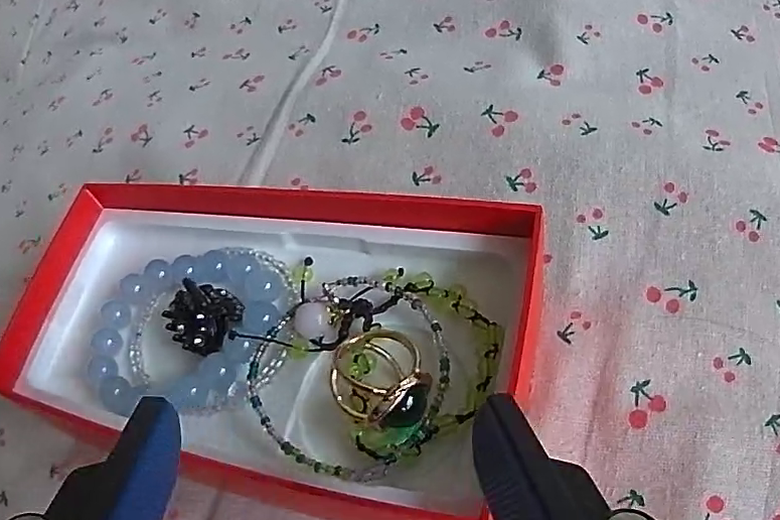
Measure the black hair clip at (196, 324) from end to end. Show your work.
Actual size ≈ 2.3 cm
Edges: (182, 349), (219, 287)
Size in pixels = sqrt((219 - 182)^2 + (349 - 287)^2) = 72 px
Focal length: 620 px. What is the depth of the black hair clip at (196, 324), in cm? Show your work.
Distance = focal length * actual size / size in pixels = 620 * 2.3 / 72 = 19.8 cm
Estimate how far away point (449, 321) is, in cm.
17.9
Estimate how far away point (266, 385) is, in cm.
18.6
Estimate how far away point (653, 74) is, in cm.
24.5
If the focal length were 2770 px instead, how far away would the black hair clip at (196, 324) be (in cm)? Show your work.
Distance = focal length * actual size / size in pixels = 2770 * 2.3 / 72 = 88.5 cm
